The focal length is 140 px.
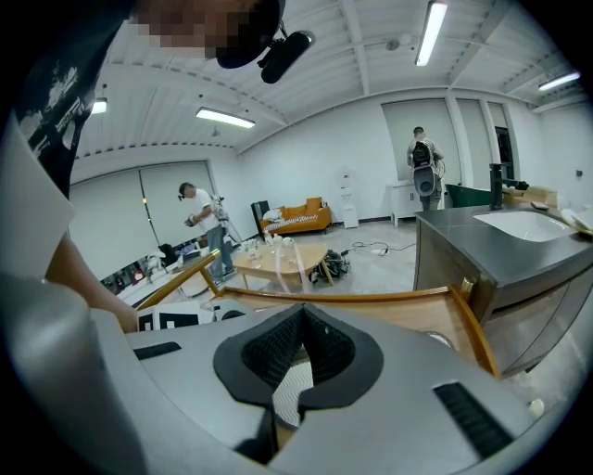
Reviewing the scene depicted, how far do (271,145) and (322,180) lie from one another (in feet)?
5.482

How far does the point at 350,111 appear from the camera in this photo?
2.221 m

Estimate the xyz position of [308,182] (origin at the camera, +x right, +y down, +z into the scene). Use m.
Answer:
(0.071, -1.267, 3.171)

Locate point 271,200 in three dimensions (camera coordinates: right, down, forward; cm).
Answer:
(-91.8, -98.1, 376.7)

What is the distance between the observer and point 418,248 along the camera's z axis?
0.501 metres

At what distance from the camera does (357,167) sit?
262.3 cm

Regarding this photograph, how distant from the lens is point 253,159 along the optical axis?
11.503 feet

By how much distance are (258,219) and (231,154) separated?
2.129m

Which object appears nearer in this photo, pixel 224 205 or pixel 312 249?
pixel 312 249

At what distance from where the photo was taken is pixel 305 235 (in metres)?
3.104

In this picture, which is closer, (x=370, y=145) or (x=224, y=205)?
(x=370, y=145)

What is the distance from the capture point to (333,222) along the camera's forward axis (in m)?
3.281

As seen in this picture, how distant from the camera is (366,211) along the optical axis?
2.879 meters

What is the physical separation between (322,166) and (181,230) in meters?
3.458

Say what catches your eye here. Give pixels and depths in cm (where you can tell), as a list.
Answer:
- low table (277, 261): 95.9 cm
- steel counter (491, 249)

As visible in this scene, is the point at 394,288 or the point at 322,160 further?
the point at 322,160

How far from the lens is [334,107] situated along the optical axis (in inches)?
90.06

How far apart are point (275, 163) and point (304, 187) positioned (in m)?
1.012
